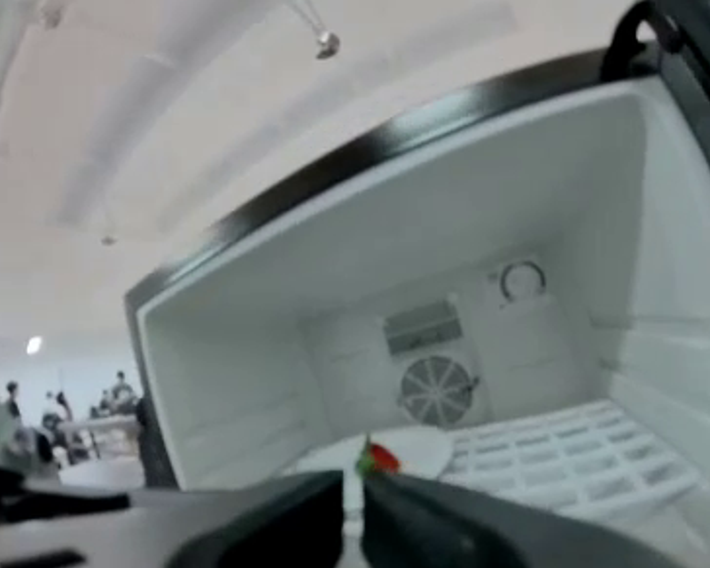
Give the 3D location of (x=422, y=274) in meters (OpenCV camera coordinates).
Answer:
(0.073, -0.011, 0.317)

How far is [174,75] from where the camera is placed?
6.498ft

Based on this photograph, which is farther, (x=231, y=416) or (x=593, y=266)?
(x=231, y=416)

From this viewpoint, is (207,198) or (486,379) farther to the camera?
(207,198)

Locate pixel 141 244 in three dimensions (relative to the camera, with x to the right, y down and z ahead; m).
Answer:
(-2.770, -0.585, 3.365)

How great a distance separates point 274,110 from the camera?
274.1 centimetres

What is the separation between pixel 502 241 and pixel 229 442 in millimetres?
323

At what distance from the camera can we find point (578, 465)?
0.145 meters

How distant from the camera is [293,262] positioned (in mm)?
202

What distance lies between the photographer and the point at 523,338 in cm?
27.9

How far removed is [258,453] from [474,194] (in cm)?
30.3

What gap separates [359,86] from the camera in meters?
2.763

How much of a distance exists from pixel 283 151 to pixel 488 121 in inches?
139.00

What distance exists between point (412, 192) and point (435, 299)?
0.194 m

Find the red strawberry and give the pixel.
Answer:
[379, 459]

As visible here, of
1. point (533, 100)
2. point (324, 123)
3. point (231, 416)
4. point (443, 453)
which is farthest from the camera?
point (324, 123)

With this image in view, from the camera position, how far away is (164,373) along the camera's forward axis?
0.706ft

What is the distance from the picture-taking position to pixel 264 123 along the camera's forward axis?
283.5cm
